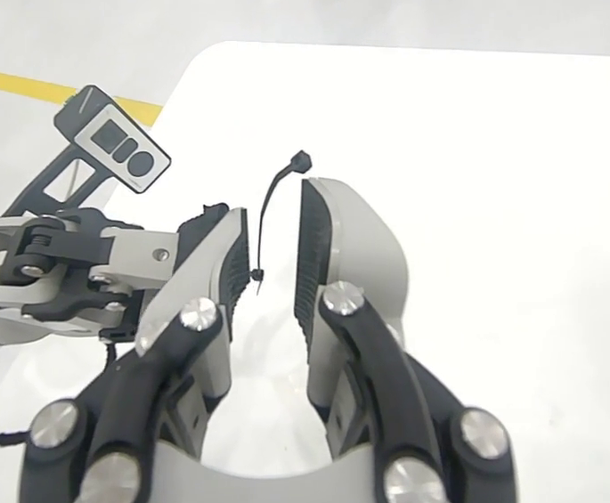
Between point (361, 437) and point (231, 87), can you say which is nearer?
point (361, 437)

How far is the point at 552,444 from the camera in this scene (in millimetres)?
286

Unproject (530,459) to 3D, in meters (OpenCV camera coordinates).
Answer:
(0.140, 0.129, 0.286)

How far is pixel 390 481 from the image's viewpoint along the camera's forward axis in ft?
0.21

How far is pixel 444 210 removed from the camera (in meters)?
0.36

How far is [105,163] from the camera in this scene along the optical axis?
0.22 m

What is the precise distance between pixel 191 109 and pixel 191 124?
0.03 m

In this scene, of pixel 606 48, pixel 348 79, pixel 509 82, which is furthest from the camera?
pixel 606 48

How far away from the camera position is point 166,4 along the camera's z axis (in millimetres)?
1803

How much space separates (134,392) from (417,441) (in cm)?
4.9

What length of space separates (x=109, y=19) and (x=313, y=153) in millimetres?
2130

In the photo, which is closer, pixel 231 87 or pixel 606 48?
pixel 231 87

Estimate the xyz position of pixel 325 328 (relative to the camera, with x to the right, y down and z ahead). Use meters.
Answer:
(0.004, 0.016, 0.088)

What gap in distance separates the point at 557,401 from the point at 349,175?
23.7 cm

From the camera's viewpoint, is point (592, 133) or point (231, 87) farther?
point (231, 87)

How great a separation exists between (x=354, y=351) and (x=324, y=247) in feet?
0.10

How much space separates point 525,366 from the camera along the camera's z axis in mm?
304

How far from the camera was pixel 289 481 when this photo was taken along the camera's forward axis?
0.210 ft

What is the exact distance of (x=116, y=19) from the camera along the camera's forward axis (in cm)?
186.3

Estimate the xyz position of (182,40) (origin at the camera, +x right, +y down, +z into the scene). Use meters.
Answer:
(-0.569, -0.976, 1.668)

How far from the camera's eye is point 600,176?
0.34m

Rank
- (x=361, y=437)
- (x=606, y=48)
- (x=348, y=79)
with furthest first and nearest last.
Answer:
(x=606, y=48) → (x=348, y=79) → (x=361, y=437)

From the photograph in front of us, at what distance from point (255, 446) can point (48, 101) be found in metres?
2.08
